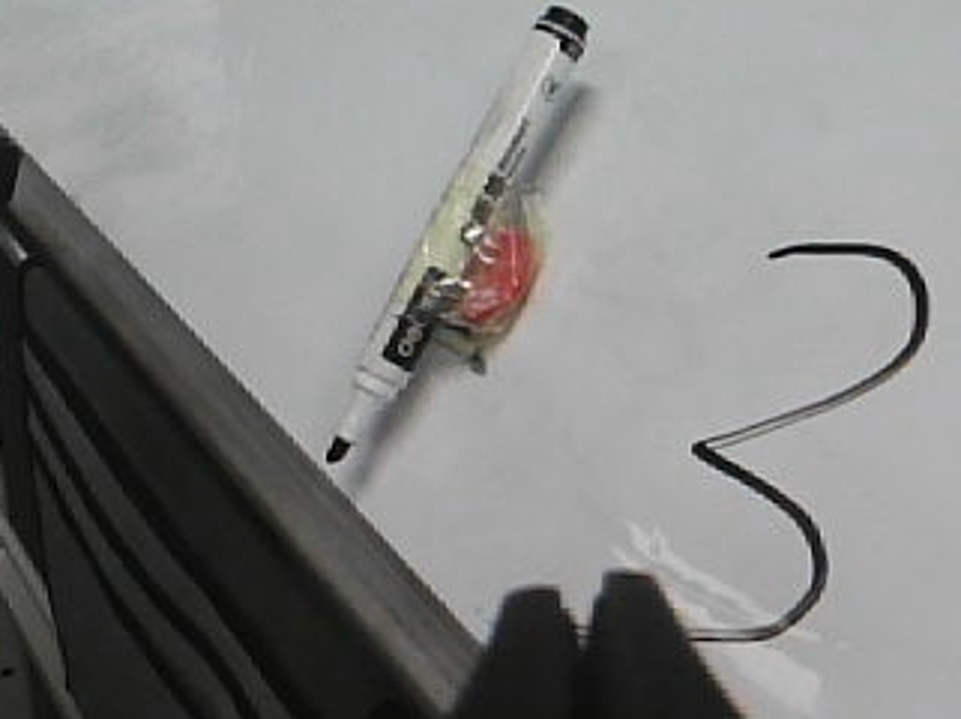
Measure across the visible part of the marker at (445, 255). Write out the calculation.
Physical size ≈ 14.0 cm
Edges: (335, 461), (574, 15)
Size in the image = √((574 − 335)² + (461 − 15)²) = 506 px
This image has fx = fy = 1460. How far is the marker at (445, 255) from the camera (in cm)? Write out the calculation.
Depth = focal length × physical size / size in the image = 1460 × 14.0 / 506 = 40.4 cm
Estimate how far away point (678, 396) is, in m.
0.360
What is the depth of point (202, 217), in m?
0.518
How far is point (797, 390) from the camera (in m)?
0.341
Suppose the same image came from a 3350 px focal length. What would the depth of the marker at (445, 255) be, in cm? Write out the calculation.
Depth = focal length × physical size / size in the image = 3350 × 14.0 / 506 = 92.7 cm
